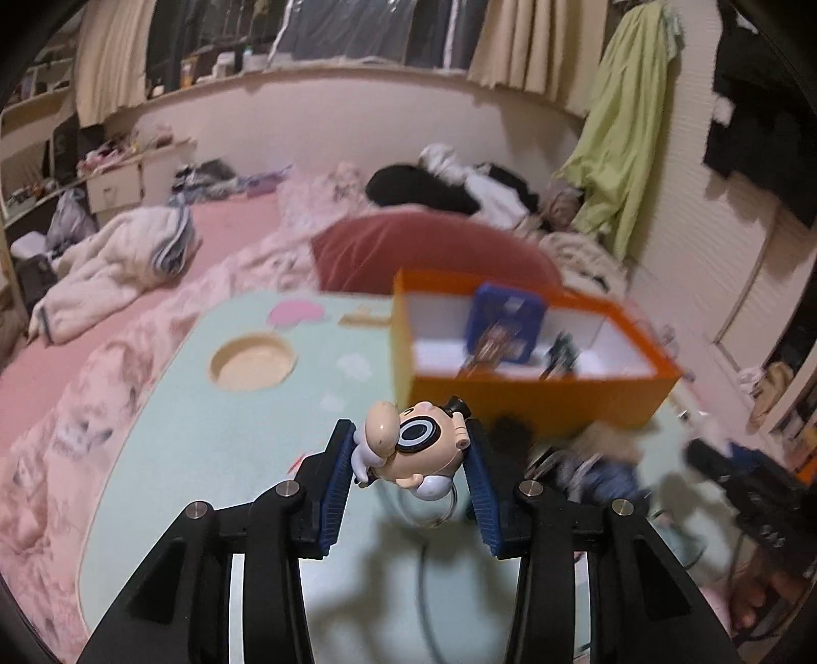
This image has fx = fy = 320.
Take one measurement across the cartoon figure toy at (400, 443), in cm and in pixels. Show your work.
Physical span ≈ 3.7 cm
Edge pixels: (354, 438), (463, 451)
Span in the image = √((463 − 354)² + (451 − 438)²) = 110 px
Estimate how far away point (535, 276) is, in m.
0.382
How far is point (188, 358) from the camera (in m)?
0.225
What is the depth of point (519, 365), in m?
0.275
